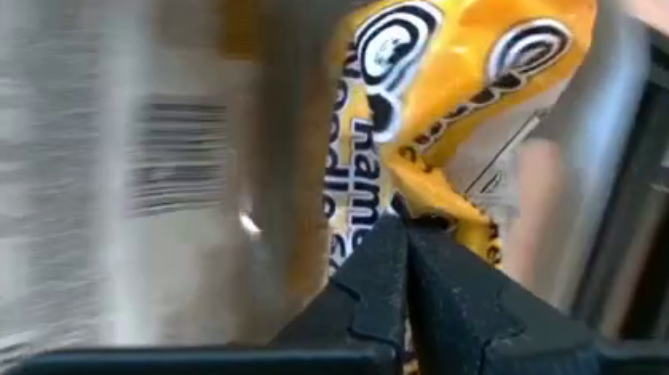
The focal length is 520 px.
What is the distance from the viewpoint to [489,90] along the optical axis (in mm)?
96

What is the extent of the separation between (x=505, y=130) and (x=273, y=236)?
4.12 inches

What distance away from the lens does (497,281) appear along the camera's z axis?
0.075 m

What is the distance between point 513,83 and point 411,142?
0.023 metres

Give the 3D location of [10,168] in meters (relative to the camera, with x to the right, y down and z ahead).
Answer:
(-0.095, -0.006, 0.157)

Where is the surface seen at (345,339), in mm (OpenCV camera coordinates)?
(1, 18, 62)

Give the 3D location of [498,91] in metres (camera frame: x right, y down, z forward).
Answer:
(0.032, -0.018, 0.097)

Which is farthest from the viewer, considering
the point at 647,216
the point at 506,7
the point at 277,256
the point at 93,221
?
the point at 647,216

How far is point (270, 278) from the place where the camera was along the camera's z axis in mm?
191

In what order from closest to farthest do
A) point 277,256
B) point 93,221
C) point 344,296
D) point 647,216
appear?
point 344,296
point 93,221
point 277,256
point 647,216

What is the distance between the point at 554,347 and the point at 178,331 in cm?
15.3

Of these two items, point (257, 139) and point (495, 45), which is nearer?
point (495, 45)

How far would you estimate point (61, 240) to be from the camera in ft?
0.546

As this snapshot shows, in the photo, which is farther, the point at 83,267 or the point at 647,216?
the point at 647,216

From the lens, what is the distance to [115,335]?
179 millimetres

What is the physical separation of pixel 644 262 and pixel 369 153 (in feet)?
0.652

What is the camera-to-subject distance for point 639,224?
22.4cm

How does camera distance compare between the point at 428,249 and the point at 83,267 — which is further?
the point at 83,267

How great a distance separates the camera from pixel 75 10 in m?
0.151

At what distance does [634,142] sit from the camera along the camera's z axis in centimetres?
21.4

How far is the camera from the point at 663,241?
0.240 m

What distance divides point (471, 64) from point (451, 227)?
0.031 meters

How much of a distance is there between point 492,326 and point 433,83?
49 millimetres
